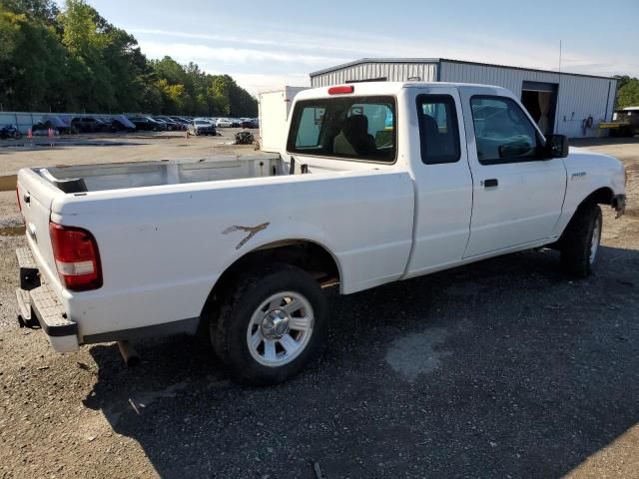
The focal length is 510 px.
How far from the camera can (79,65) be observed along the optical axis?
67250 mm

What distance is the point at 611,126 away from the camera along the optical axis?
31.7 meters

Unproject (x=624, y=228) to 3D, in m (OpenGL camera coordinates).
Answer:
(4.79, 0.18, -7.96)

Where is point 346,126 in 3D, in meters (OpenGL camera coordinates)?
(0.24, 0.99, -4.44)

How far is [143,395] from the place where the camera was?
3.33m

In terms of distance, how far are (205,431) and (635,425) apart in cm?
257

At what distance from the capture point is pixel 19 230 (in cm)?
753

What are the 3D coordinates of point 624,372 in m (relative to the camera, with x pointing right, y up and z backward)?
(2.19, -0.96, -3.63)

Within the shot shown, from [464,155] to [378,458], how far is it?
8.03 ft

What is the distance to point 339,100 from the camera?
453cm

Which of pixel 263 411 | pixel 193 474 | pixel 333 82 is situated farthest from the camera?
pixel 333 82

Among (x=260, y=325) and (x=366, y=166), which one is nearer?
(x=260, y=325)

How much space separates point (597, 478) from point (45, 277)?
131 inches

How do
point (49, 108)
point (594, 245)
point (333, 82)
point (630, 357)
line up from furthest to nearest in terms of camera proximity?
point (49, 108) → point (333, 82) → point (594, 245) → point (630, 357)

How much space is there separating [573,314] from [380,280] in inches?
80.4

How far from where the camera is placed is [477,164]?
4.16 m

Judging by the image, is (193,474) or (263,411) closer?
(193,474)

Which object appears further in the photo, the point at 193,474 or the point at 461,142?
the point at 461,142

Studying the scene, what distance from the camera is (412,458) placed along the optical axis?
109 inches

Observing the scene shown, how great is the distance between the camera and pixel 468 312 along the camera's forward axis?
4656mm

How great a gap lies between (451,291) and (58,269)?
372 cm

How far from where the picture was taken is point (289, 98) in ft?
54.1

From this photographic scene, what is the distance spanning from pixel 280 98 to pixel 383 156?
44.8 feet
